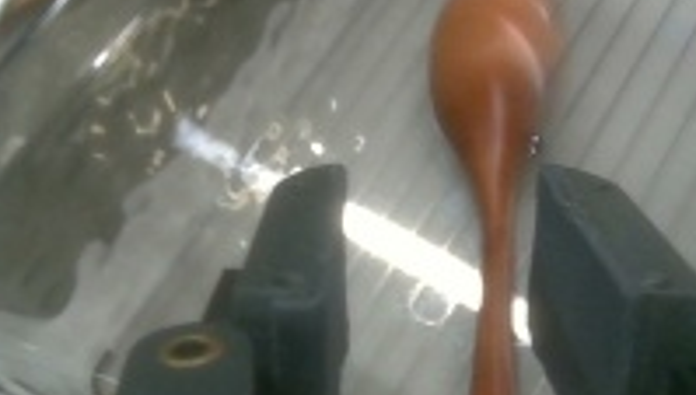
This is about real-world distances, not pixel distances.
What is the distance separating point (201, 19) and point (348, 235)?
3.01 inches

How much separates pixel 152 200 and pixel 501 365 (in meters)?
0.12

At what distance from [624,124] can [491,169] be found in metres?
0.05

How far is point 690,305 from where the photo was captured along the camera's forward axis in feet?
0.23

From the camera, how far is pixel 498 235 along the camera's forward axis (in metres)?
0.20

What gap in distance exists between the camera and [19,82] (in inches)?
7.05

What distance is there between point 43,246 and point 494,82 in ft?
0.42

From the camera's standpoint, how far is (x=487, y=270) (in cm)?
20.4

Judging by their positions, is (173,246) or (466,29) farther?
(173,246)

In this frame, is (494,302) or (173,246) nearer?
(494,302)

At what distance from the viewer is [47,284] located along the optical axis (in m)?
0.21

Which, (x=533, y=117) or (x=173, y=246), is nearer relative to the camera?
(x=533, y=117)

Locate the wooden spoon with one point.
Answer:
[487, 190]

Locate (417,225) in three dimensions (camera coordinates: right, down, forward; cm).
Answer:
(2.1, 0.8, 22.1)

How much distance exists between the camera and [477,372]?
0.19 m

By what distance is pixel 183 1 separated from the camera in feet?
0.69

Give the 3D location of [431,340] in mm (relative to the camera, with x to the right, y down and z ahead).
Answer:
(23, 39, 207)

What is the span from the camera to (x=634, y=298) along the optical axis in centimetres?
7.2
